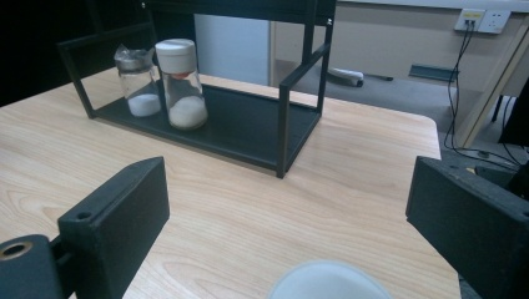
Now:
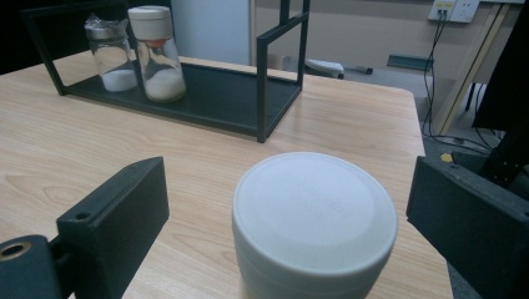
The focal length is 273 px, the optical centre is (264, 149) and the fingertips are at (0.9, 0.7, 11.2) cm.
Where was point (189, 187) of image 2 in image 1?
[210, 227]
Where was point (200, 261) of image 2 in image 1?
out of view
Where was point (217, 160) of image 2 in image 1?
[237, 196]
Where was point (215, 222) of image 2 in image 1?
[234, 267]
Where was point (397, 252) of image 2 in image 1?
out of view
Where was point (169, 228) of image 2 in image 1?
[191, 272]
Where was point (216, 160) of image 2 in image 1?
[236, 196]
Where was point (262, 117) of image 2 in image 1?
[282, 152]
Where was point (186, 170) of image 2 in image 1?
[207, 207]
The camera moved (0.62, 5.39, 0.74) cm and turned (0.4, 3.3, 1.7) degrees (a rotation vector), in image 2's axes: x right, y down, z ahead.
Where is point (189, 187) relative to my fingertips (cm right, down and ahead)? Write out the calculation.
In image 1: (210, 227)
Lens distortion: small
Corrected for the turn = (210, 227) rotated by (-0.4, -3.3, -1.7) degrees = (196, 232)
Shift in y = 232 − 187 = 45 px
Pixels from centre = 232 − 149 = 83 px
Depth = (focal length × move down − pixels from centre × move ahead) ÷ shift = (273 × 5.39 − 83 × 0.74) ÷ 45 = (1471.47 − 61.42) ÷ 45 = 1410.05 ÷ 45 = 31.3 cm
Right of the camera = (x − centre x) × depth ÷ focal length = (189 − 264) × 31.3 ÷ 273 = -8.6 cm
Down from the camera = (y − centre y) × depth ÷ focal length = (187 − 149) × 31.3 ÷ 273 = 4.4 cm
Offset = (right, down, depth) − fingertips = (-8.6, 4.4, 31.3) − (0.9, 0.7, 11.2) = (-9.5, 3.7, 20.1) cm
Would closing now pinch that exact spot? no
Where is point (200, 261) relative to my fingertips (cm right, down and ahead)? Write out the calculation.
In image 1: out of view, so can't triangulate
Depth by eye ≈ 23.6 cm
Right of the camera = (x − centre x) × depth ÷ focal length = (200 − 264) × 23.6 ÷ 273 = -5.5 cm
Down from the camera = (y − centre y) × depth ÷ focal length = (261 − 149) × 23.6 ÷ 273 = 9.7 cm
Offset = (right, down, depth) − fingertips = (-5.5, 9.7, 23.6) − (0.9, 0.7, 11.2) = (-6.4, 9.0, 12.4) cm
Would closing now pinch that exact spot? no
